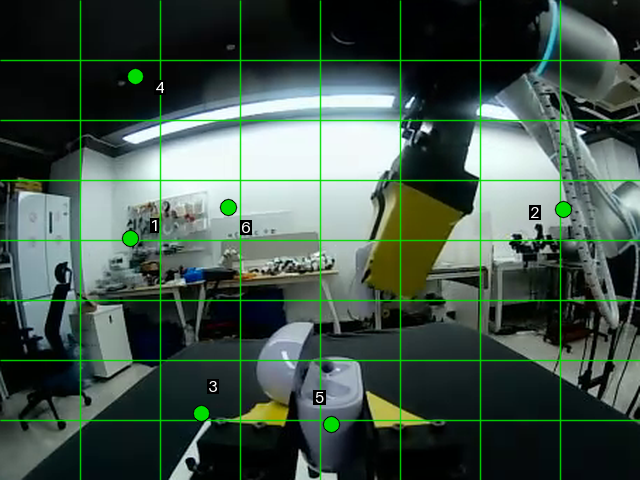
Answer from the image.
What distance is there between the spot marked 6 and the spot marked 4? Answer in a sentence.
From the spot marked 6 to the spot marked 4 it is 2.10 m.

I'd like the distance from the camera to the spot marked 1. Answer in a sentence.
From the lens, the spot marked 1 is about 3.18 m away.

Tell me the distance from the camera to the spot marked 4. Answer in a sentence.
The spot marked 4 has a depth from the camera of 2.64 m.

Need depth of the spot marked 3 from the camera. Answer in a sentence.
The spot marked 3 appears at a camera distance of 0.33 m.

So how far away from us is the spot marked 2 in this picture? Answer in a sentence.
The spot marked 2 lies at roughly 2.97 m from the camera.

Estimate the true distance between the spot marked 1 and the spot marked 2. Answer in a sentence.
The spot marked 1 and the spot marked 2 are 5.60 m apart.

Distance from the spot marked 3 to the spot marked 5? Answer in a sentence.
The spot marked 5 and the spot marked 3 sit about 0.34 m from each other.

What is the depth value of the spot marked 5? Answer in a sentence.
In this image, the depth of the spot marked 5 is roughly 0.08 m.

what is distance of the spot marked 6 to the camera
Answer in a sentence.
By my estimate, the spot marked 6 is 3.16 m from the camera.

